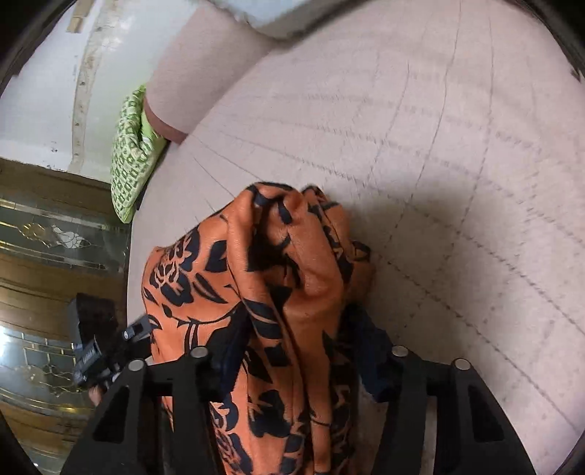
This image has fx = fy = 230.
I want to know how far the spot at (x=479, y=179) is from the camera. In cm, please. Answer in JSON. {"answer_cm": 8.2}
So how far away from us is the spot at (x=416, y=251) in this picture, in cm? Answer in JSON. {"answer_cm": 10.4}
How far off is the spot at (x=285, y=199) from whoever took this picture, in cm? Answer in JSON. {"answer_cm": 9.2}
